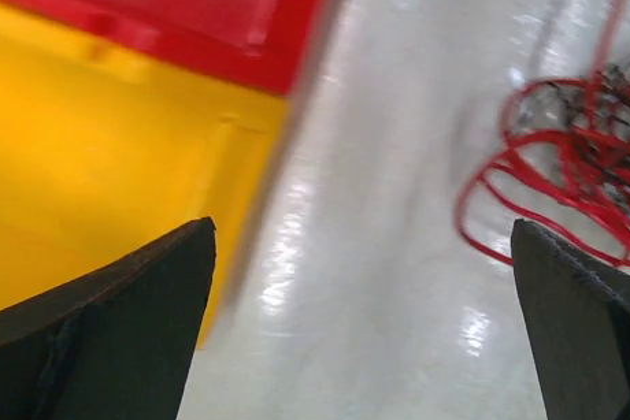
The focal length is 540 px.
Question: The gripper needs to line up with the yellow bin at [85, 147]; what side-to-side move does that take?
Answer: About 139mm left.

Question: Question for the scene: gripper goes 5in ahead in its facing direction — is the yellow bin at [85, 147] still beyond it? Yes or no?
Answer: no

